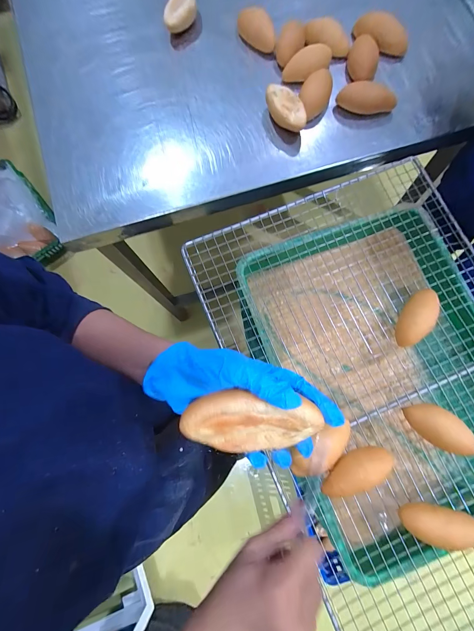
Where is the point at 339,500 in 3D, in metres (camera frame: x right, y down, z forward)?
(0.197, 0.358, 0.477)

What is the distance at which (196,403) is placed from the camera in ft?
0.723

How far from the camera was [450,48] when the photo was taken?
27.31 inches

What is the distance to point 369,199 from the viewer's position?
0.556m

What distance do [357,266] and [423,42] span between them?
666mm

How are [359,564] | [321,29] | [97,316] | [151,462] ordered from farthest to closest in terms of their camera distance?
1. [321,29]
2. [359,564]
3. [97,316]
4. [151,462]

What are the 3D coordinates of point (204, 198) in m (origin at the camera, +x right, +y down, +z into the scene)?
(-0.062, -0.230, 0.561)

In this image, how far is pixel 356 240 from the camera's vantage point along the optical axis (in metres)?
0.547

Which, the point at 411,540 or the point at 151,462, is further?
the point at 411,540

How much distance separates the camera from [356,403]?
521 millimetres

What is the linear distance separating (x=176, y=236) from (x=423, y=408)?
116.3 cm

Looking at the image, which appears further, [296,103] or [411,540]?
[296,103]

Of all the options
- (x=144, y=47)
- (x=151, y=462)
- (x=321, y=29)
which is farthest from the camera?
(x=144, y=47)

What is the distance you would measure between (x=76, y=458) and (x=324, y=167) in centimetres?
62.9

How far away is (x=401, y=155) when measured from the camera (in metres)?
0.578

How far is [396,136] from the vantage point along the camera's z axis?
1.855 ft

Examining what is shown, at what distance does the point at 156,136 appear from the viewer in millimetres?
602

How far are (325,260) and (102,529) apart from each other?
51.9 cm

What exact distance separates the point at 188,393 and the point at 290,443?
9.8cm

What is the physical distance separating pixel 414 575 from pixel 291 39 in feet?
3.475

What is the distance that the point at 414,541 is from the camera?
0.385 meters

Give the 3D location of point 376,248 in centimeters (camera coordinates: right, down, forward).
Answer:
(28.0, -13.0, 53.0)

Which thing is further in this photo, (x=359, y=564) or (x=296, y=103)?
(x=296, y=103)
